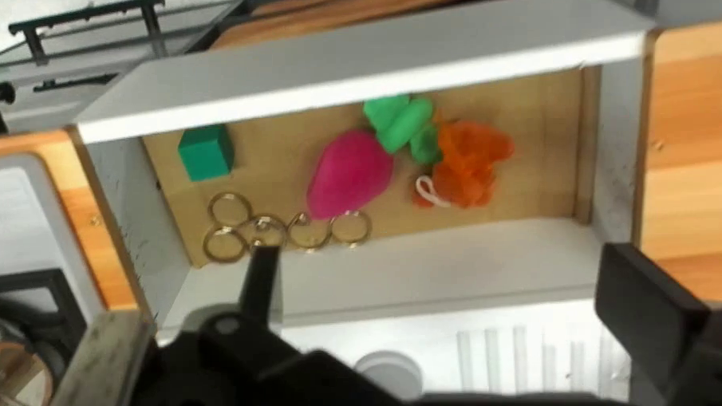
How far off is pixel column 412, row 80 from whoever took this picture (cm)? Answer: approximately 34.2 cm
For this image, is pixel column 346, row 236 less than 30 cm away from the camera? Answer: no
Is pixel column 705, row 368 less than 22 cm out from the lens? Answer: yes
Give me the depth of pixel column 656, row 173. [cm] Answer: approximately 33.2 cm
